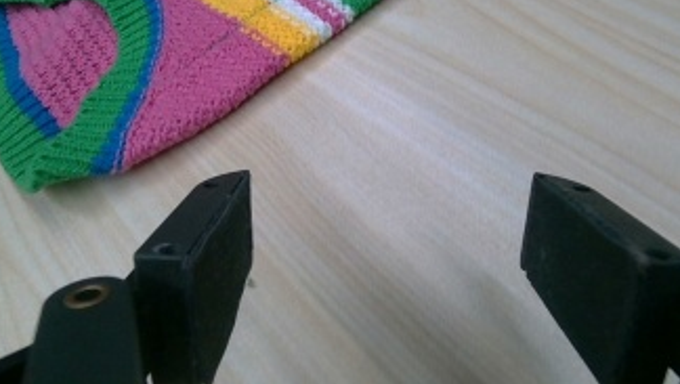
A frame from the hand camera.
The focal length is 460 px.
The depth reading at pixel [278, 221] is 14.5 centimeters.
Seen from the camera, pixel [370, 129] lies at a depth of 15.2 centimeters.
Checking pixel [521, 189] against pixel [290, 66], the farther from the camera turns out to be pixel [290, 66].
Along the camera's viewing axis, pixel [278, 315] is 13.3 centimeters out.
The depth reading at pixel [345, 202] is 14.3 centimeters.
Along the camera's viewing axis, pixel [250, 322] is 13.4 centimeters out.
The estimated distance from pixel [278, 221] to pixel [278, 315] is 2.9 centimeters.
